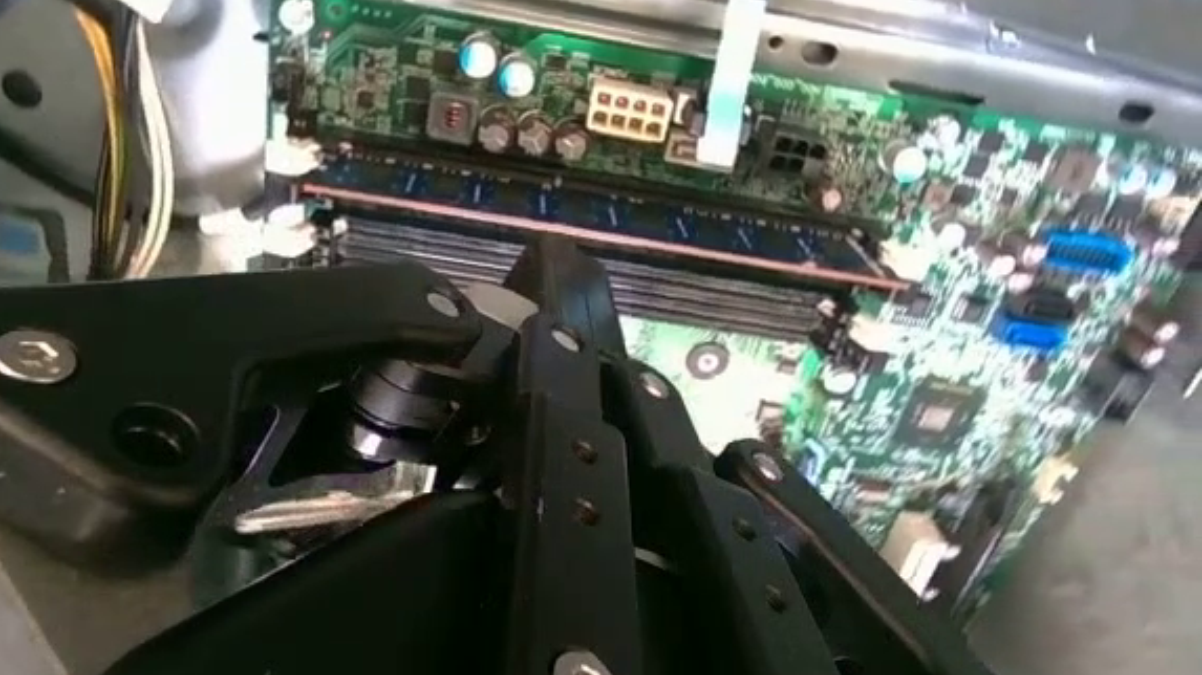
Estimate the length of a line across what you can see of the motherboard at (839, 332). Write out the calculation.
Real size ≈ 24.0 cm
Edges: (270, 223), (1146, 392)
Apparent size = sqrt((1146 - 270)^2 + (392 - 223)^2) = 892 px
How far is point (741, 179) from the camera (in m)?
0.21
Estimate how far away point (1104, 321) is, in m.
0.23
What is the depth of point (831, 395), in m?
0.24
